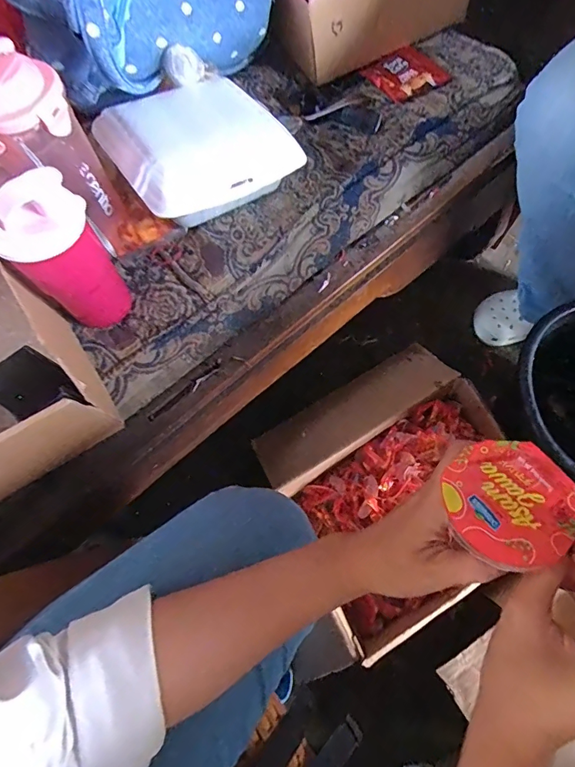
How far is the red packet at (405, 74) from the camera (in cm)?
59.4
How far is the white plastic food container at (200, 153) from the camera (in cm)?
49.5
